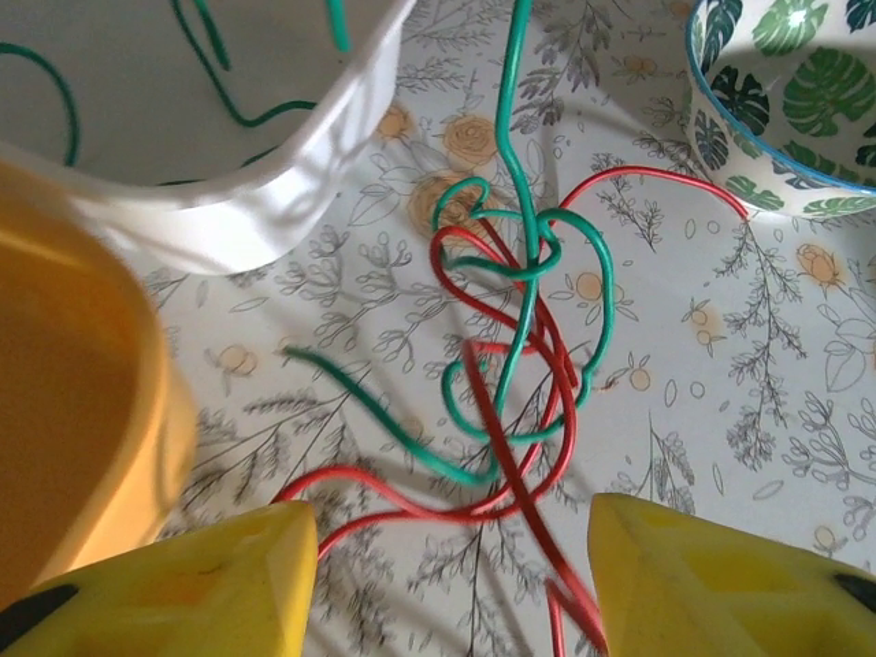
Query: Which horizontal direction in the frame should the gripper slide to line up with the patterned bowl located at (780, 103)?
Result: right
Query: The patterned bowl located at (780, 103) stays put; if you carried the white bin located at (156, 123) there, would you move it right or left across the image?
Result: right
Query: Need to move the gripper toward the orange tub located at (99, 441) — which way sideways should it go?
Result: left
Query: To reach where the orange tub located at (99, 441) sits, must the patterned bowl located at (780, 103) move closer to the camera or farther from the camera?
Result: closer
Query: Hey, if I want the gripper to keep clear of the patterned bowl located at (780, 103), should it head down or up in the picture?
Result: down
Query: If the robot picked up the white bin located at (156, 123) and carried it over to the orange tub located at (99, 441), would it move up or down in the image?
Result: down
